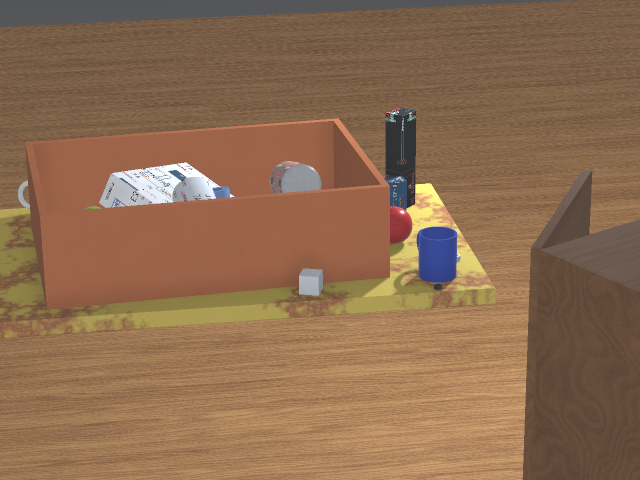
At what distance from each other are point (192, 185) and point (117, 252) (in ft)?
0.61

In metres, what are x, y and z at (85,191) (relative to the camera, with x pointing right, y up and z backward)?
(-0.444, 0.092, -3.356)

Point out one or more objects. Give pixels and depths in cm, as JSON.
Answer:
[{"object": "box", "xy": [401, 148], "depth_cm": 338.5}, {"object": "can", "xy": [294, 178], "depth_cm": 318.0}]

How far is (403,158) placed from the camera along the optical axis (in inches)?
133.72

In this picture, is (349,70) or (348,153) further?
(349,70)

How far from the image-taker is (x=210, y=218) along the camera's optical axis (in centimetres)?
301.3

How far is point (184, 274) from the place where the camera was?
3039mm

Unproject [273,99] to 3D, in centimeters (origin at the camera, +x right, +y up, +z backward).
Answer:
(-17.4, 52.7, -665.4)

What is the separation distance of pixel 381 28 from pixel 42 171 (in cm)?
442.0

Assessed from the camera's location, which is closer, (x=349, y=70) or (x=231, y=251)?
(x=231, y=251)

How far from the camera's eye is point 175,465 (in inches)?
158.48

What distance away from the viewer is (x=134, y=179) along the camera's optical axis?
10.396ft

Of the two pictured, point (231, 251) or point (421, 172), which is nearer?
point (231, 251)

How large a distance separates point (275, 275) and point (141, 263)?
0.23 m

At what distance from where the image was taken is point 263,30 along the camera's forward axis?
7.59 meters

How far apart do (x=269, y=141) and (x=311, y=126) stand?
0.09m

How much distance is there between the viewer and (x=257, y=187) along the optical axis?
11.247 ft

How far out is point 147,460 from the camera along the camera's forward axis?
4049 mm
